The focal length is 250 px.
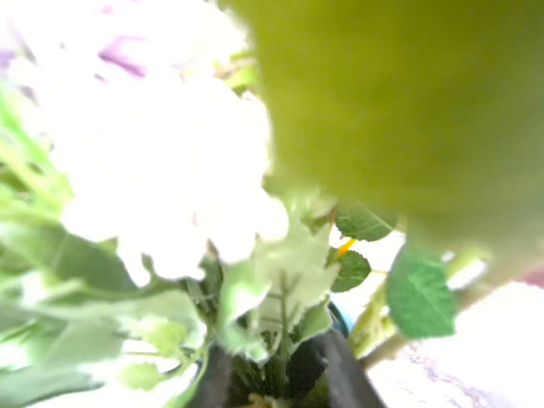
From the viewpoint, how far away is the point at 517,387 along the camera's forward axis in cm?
25.4

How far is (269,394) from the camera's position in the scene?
0.097 metres

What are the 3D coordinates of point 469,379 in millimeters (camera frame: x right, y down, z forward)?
(212, 176, 264)

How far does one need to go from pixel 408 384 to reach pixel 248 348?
276mm

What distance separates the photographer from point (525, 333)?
290 mm

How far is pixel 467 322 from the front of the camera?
0.308 meters

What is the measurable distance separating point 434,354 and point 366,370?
0.255m

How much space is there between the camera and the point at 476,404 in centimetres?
24.9

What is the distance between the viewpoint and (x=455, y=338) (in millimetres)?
296

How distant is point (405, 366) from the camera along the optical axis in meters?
0.282

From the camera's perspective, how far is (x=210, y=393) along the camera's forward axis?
66 millimetres

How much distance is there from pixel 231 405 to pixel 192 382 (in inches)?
0.70

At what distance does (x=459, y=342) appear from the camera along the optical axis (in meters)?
0.291

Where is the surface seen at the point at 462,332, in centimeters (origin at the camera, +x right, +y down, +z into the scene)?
(23.3, 14.6, 30.0)

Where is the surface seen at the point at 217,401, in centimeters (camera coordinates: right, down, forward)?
(-1.4, 5.0, 6.8)
